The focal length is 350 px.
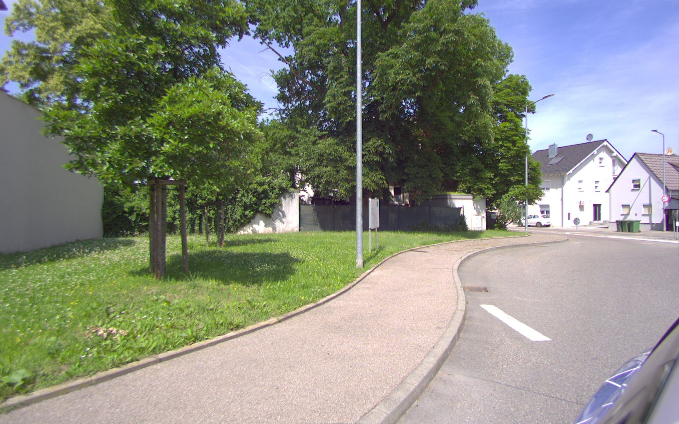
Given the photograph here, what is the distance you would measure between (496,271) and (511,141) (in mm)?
17626

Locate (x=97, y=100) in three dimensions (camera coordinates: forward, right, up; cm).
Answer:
(511, -345, 151)

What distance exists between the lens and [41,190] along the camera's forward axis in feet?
36.3

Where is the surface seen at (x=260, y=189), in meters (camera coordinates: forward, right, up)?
(18.05, -3.82, 0.92)

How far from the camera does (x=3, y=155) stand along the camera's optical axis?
31.0ft

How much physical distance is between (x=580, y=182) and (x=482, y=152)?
23.8m

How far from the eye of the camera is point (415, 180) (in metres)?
19.2

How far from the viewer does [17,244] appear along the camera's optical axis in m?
9.94

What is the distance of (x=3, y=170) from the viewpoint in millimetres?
9450

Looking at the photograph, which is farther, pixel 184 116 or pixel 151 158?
pixel 151 158

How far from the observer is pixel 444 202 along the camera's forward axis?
76.3 feet

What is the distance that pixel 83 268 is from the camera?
651 centimetres

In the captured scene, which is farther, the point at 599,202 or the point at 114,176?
the point at 599,202

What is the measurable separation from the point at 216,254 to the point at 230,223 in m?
9.74

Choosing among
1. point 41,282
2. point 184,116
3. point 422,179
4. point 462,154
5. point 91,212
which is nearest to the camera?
point 184,116

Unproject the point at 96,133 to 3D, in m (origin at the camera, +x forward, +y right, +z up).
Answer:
(5.00, -3.40, 1.02)

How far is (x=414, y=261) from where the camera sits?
9.95 metres

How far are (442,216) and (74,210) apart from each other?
18.2m

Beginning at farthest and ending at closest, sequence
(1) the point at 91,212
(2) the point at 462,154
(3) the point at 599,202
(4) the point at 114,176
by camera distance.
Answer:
1. (3) the point at 599,202
2. (2) the point at 462,154
3. (1) the point at 91,212
4. (4) the point at 114,176

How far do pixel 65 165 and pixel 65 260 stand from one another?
4.16m

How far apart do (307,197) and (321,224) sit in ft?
69.0

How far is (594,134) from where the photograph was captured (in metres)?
43.1

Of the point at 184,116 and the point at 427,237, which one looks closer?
the point at 184,116
